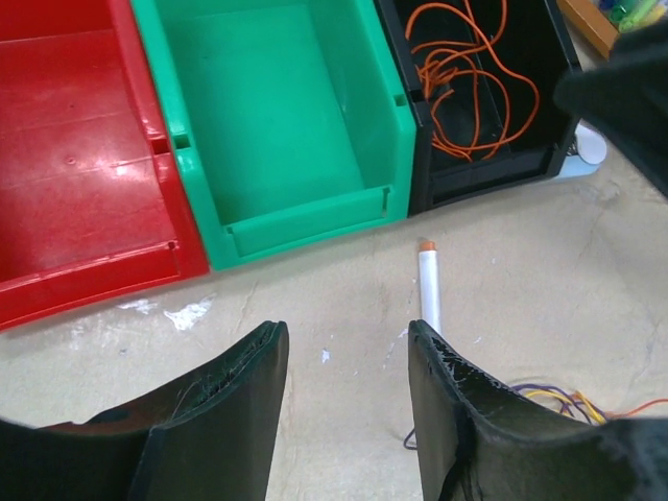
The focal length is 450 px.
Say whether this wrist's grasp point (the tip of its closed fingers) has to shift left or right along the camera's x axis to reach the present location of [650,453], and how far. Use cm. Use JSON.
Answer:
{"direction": "right", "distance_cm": 1.8}

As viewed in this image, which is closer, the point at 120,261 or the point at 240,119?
the point at 120,261

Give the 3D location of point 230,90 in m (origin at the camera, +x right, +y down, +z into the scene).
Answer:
(-0.068, -0.105, 0.302)

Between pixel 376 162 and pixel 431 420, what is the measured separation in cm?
20.4

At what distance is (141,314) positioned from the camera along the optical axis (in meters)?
0.27

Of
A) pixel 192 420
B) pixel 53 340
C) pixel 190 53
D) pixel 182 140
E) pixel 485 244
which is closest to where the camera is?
pixel 192 420

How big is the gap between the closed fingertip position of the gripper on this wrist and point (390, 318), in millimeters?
157

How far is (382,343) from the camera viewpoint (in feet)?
0.97

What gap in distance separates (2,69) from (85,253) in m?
0.12

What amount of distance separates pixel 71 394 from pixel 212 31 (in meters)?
0.24

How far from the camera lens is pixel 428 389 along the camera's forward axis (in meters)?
0.10

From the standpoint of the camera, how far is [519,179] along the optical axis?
300 millimetres

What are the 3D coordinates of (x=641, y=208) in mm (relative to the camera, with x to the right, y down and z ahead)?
(257, -35, 352)

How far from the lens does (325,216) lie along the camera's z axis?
25.9cm

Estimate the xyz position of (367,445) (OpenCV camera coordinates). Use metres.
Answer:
(0.022, 0.125, 0.286)

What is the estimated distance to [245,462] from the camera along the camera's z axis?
97mm

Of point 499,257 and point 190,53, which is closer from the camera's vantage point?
point 190,53

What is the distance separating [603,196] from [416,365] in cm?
30.9

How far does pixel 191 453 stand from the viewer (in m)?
0.07

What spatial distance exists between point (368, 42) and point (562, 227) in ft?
0.68

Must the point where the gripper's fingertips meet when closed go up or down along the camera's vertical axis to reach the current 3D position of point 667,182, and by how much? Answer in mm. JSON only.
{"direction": "up", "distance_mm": 51}

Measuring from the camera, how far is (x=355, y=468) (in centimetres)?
28.2

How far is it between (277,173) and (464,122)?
145 millimetres

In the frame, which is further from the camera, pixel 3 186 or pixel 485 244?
pixel 485 244

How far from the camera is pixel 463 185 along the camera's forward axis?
288 millimetres

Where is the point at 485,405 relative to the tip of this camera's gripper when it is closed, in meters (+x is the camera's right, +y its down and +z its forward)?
(0.022, 0.001, -0.072)

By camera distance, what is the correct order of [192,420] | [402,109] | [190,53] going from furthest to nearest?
1. [190,53]
2. [402,109]
3. [192,420]
